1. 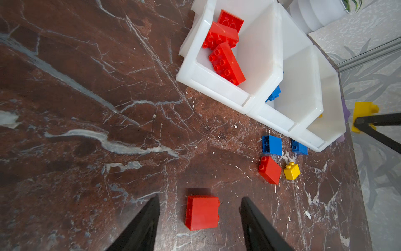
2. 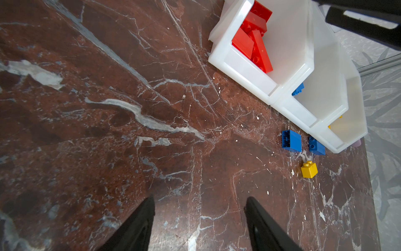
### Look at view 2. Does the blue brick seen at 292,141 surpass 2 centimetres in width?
yes

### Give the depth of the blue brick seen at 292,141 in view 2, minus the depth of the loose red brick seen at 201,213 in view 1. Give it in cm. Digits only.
8.6

